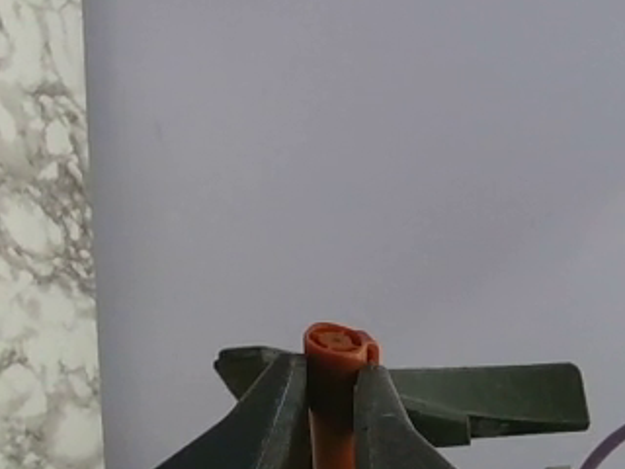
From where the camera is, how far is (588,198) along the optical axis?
81.6cm

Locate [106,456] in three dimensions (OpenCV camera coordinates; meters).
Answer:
(-0.237, 0.256, 0.879)

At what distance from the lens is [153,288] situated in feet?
2.934

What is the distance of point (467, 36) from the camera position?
867 millimetres

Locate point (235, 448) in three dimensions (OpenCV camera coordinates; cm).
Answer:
(-1.0, 2.8, 9.8)

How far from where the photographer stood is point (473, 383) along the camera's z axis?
0.232 m

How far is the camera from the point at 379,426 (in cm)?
10.6

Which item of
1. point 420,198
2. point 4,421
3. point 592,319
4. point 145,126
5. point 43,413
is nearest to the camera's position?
point 4,421

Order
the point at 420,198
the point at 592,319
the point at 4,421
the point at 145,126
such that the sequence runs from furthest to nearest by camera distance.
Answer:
the point at 145,126 → the point at 420,198 → the point at 592,319 → the point at 4,421

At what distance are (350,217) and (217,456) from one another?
776 mm

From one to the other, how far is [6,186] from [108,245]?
0.658 ft

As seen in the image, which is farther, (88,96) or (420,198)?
(88,96)

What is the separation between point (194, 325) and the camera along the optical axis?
0.883 m

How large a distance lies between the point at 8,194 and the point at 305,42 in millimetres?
375

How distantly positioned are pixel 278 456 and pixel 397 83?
31.90 inches

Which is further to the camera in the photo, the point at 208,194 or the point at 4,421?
the point at 208,194

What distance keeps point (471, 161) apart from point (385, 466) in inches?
30.81

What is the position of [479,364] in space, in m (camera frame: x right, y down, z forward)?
(0.181, 0.141, 0.816)

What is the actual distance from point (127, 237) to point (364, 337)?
79.1 centimetres

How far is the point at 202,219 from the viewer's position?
896mm

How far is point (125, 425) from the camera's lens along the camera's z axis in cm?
88.0

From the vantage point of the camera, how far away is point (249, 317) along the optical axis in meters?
0.874
